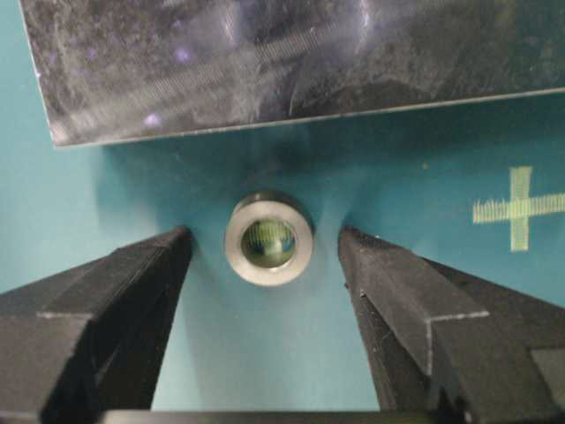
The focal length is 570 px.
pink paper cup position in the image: Not in frame
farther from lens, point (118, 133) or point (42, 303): Point (118, 133)
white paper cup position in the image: Not in view
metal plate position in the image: (266, 62)
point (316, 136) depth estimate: 158 millimetres
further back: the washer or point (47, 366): The washer
